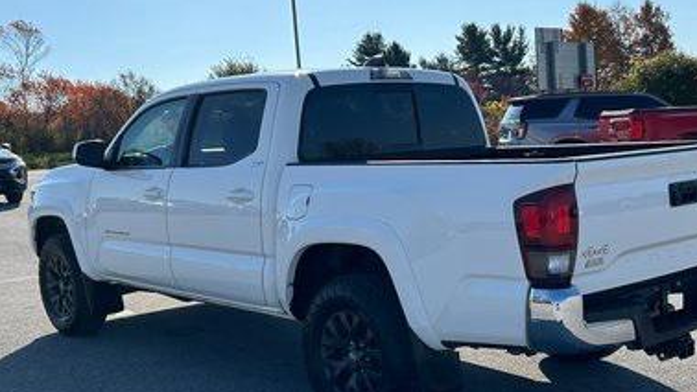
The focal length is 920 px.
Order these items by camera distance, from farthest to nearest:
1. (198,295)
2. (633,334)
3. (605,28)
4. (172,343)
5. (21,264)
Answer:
1. (605,28)
2. (21,264)
3. (172,343)
4. (198,295)
5. (633,334)

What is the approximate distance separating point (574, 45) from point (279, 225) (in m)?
21.0

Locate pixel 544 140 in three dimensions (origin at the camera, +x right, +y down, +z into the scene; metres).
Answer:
(3.77, -1.06, 17.62)

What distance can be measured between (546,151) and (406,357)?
2004 mm

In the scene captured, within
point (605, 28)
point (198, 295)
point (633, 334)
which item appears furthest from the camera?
point (605, 28)

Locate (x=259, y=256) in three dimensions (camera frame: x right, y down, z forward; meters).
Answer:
(-0.51, 0.35, 5.28)

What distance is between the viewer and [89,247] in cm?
685

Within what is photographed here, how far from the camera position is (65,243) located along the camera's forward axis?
727 cm

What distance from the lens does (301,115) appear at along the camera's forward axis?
5.26 m

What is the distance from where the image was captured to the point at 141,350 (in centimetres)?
678

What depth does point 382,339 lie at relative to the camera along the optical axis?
4.46 metres

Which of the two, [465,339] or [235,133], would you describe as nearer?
[465,339]

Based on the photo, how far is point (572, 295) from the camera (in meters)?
3.78

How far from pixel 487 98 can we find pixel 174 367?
52.1m

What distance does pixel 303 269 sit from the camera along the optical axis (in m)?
5.09

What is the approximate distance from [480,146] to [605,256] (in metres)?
2.15

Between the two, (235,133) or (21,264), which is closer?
(235,133)

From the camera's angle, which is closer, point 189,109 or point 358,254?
point 358,254

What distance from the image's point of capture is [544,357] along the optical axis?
6027 mm

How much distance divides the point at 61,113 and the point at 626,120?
4769cm

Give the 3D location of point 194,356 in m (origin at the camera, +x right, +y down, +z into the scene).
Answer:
(-1.09, 1.14, 6.55)

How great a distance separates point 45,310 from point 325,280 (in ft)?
13.1

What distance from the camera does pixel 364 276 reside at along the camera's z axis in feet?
15.3
